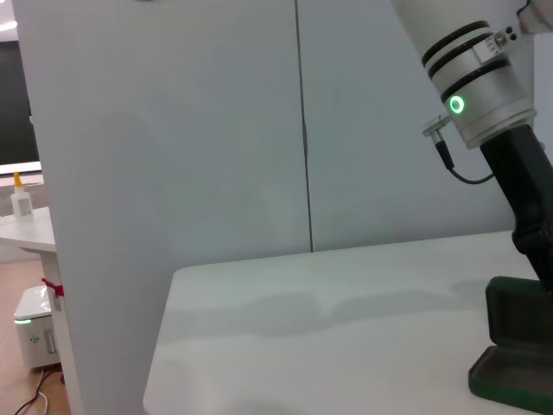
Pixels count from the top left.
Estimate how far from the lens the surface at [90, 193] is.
31.5 inches
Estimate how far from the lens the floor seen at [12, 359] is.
79.7 inches
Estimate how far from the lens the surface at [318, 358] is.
20.7 inches
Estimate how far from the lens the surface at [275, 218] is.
34.3 inches
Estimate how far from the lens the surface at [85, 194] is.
31.5 inches
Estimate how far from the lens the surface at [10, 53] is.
104.4 inches
